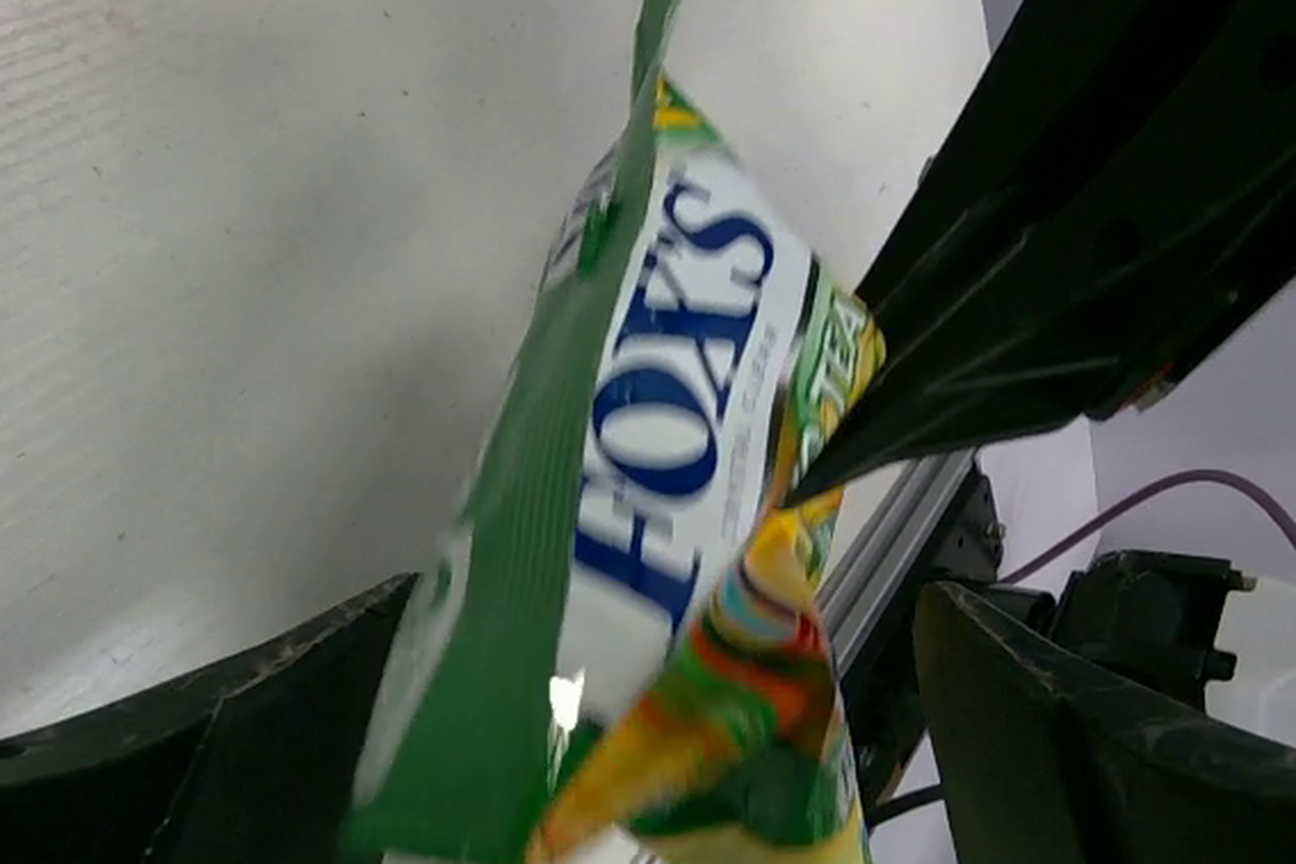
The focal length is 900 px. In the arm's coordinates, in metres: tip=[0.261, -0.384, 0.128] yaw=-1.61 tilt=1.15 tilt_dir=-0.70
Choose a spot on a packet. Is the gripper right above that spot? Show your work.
Packet: pixel (692, 363)
Where the gripper would land: (671, 599)
Gap right in the picture ~ -0.011 m (measured parallel to the ground, though from here the point appears right of the landing spot)
Gap up in the picture ~ 0.038 m
Picture right, in the arm's axes = (cos(yaw), sin(yaw)) = (cos(-1.61), sin(-1.61)) = (-0.039, -0.999)
Picture up, in the arm's axes = (-sin(yaw), cos(yaw)) = (0.999, -0.039)
Move = gap right * picture right + gap up * picture up = -0.011 * (-0.039, -0.999) + 0.038 * (0.999, -0.039) = (0.038, 0.010) m
Target = tip + move = (0.261, -0.384) + (0.038, 0.010) = (0.299, -0.374) m
Distance to move = sqrt(0.038**2 + 0.010**2) = 0.039 m
Lined up (within 0.02 m)? 0.039 >= 0.02, so no
